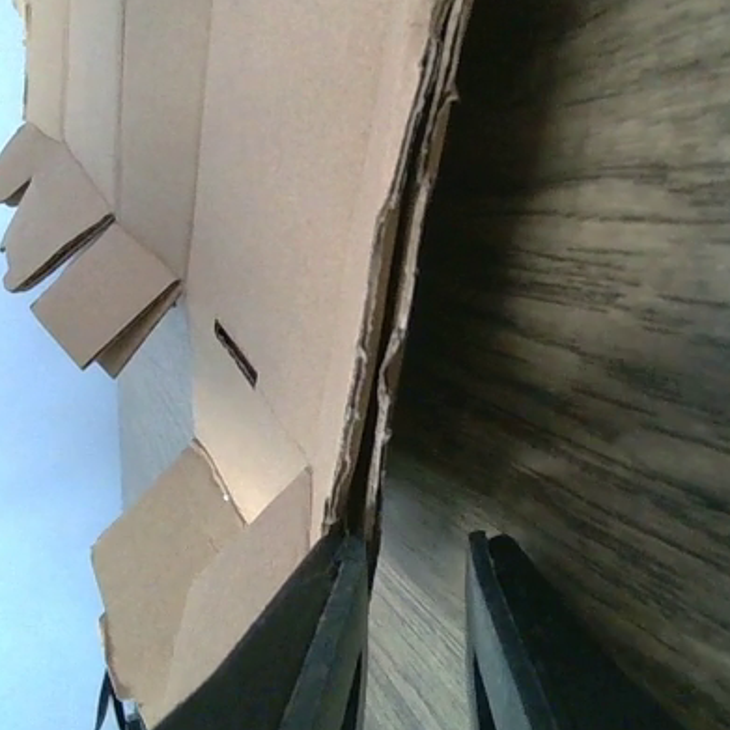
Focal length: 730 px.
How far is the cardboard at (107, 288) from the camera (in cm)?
20.9
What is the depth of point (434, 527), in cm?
12.0
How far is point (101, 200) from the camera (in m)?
0.232
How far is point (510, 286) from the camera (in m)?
0.097
